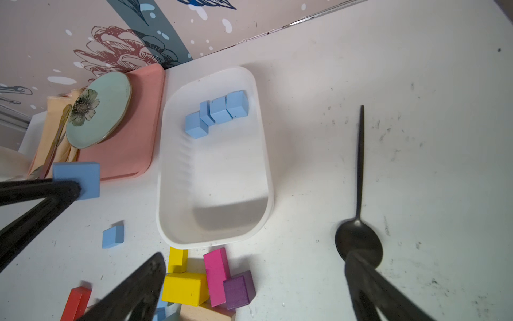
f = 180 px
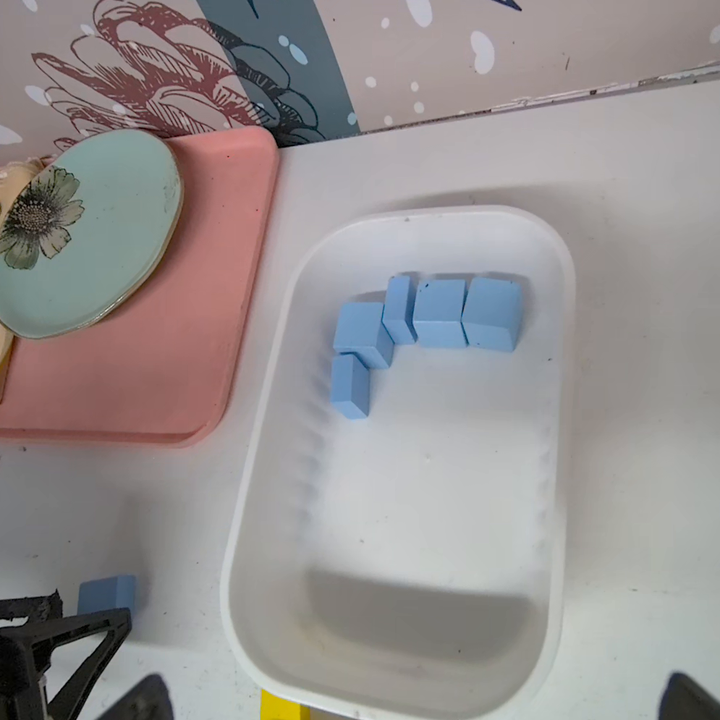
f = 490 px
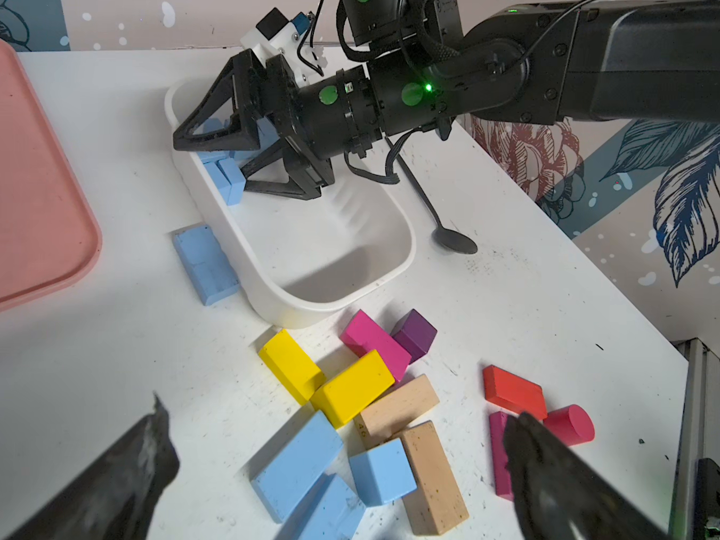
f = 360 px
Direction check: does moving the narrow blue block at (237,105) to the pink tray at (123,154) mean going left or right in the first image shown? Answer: left
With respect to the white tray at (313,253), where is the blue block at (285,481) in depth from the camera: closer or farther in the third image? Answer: closer
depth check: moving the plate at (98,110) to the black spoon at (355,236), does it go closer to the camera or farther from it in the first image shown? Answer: closer
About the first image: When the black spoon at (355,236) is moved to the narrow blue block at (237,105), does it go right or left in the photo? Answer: left
